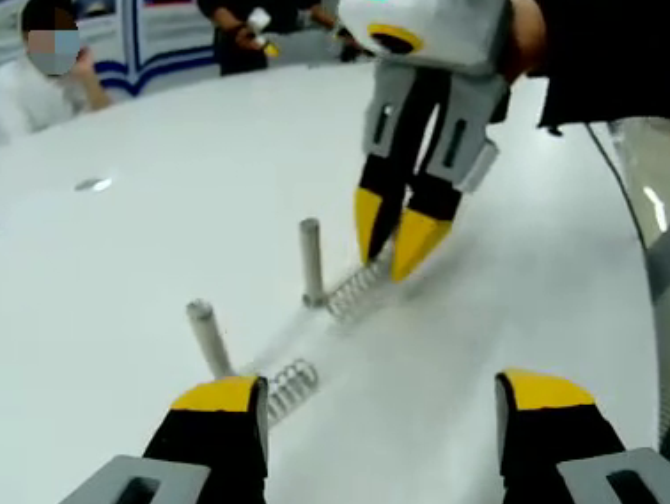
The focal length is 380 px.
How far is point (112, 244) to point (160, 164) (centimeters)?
about 19.7 centimeters
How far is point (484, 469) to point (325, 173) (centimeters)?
about 34.2 centimeters
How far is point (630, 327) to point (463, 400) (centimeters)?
about 13.6 centimeters
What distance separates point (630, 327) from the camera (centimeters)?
about 19.4 centimeters
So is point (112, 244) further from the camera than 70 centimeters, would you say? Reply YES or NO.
NO
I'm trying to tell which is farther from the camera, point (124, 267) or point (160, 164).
point (160, 164)
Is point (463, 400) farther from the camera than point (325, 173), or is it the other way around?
point (325, 173)
